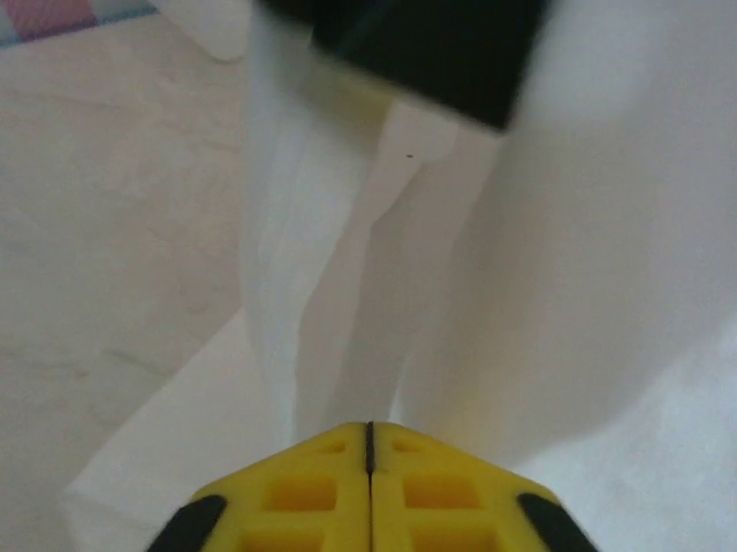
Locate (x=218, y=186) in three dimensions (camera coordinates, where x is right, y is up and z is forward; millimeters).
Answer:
(-112, 70, 348)

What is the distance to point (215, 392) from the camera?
9.59 inches

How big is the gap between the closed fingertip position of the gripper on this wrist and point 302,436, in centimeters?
14.8

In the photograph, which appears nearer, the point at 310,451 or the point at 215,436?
the point at 310,451

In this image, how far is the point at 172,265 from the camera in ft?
0.975

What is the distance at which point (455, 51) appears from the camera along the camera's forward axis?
0.067 m

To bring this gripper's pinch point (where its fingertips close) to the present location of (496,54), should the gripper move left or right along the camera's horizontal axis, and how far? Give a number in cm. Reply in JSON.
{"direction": "right", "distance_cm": 1.9}

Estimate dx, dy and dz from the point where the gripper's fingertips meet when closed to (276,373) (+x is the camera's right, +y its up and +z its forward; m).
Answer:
(-0.049, -0.018, 0.156)

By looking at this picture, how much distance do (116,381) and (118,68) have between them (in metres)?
0.360

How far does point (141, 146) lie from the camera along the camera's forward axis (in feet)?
1.232

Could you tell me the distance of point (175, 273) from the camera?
29.3 cm

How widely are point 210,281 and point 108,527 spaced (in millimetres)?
143

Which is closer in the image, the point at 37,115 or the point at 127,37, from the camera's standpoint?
the point at 37,115

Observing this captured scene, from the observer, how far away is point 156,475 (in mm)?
216

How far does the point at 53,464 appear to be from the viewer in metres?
0.216

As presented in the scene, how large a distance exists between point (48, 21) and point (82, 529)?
578 millimetres

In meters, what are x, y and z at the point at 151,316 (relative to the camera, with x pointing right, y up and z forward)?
(-0.128, -0.024, 0.271)

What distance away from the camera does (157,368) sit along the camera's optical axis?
250 mm

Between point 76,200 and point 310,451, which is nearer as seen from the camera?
point 310,451

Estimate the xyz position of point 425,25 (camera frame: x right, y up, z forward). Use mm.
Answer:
(9, 36, 64)

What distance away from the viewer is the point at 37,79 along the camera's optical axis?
0.433 m

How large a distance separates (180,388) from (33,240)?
0.163 metres

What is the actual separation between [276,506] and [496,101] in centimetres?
7.4

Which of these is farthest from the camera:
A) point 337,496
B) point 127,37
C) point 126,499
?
point 127,37

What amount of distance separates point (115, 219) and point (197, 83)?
19.3cm

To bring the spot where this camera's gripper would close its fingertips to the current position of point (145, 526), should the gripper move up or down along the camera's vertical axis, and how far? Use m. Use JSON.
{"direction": "down", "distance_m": 0.077}

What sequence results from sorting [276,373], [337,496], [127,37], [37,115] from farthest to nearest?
[127,37]
[37,115]
[276,373]
[337,496]
